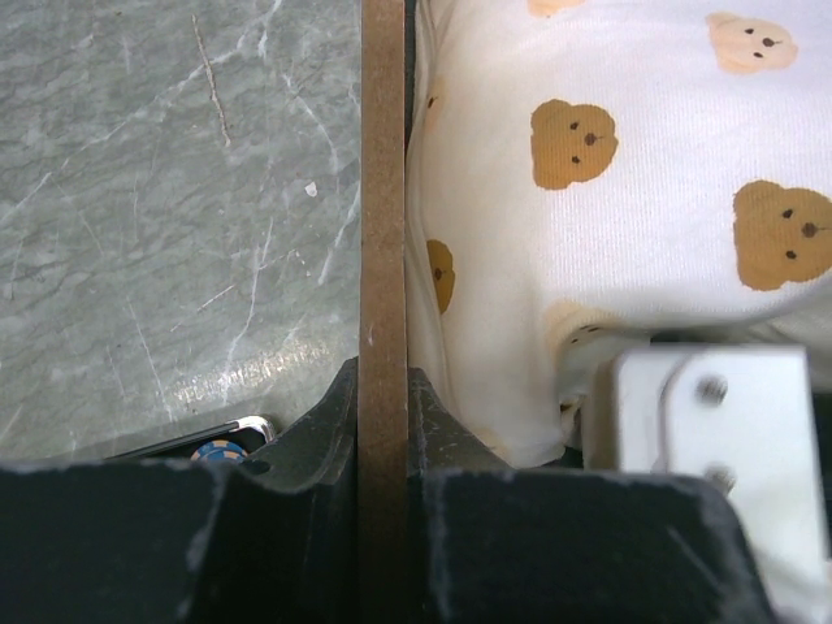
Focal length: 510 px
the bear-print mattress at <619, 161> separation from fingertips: 0.12 m
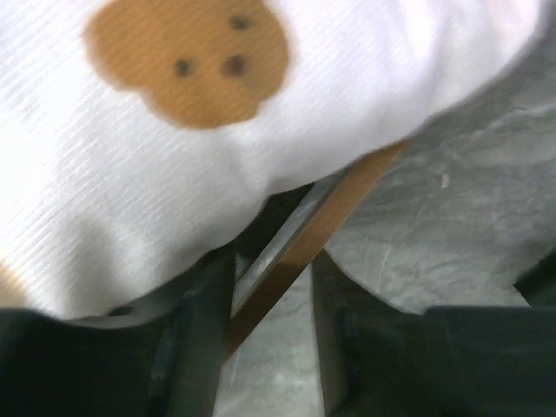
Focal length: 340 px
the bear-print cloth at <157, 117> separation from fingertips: 0.08 m
